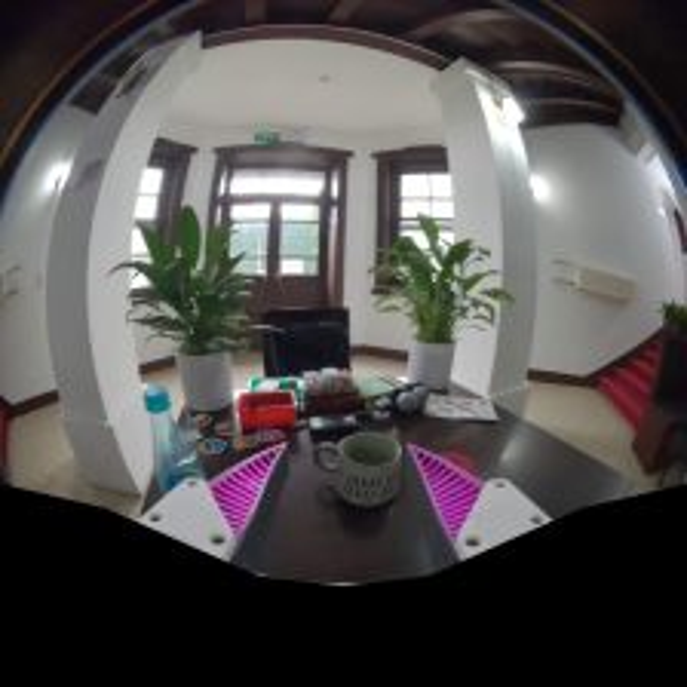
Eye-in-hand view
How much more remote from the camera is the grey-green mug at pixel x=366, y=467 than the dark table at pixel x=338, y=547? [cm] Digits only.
7.0
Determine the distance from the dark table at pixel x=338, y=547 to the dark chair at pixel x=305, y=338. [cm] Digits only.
96.6
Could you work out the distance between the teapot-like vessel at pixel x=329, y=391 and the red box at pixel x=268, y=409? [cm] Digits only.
19.6
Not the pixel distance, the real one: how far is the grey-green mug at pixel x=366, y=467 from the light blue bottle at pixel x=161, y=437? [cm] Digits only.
26.4
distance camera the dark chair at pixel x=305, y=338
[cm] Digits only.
117.8
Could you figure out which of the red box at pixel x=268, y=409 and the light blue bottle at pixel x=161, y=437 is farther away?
red box
